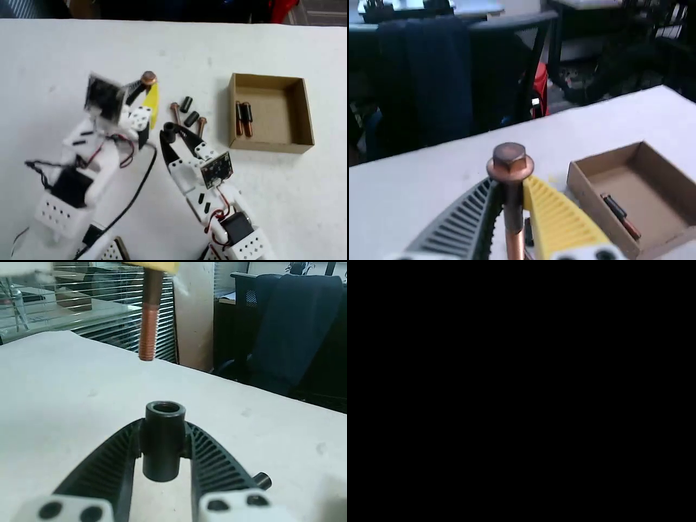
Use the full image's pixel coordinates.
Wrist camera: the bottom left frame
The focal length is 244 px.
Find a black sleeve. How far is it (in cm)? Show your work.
Pixel: (163, 438)
Edge pixels: (161, 481), (163, 401)
Apparent size = √((163 - 161)² + (481 - 401)²) = 80 px
Real size ≈ 4.4 cm
Depth = focal length × real size / apparent size = 244 × 4.4 / 80 = 13.4 cm
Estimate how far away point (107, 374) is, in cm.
55.2
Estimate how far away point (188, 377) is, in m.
0.554
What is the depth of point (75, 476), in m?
0.092
